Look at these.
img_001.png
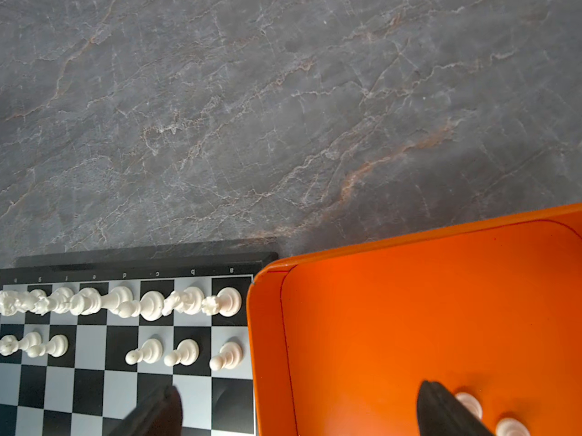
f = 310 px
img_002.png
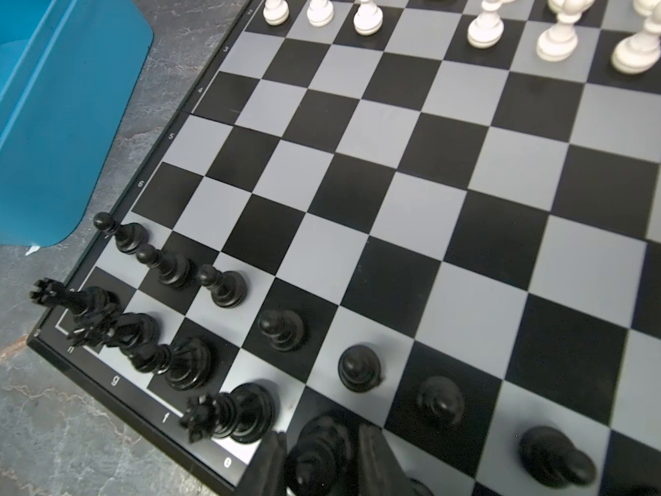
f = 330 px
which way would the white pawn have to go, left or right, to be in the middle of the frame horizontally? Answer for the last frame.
left

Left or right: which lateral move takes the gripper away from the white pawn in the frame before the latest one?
right

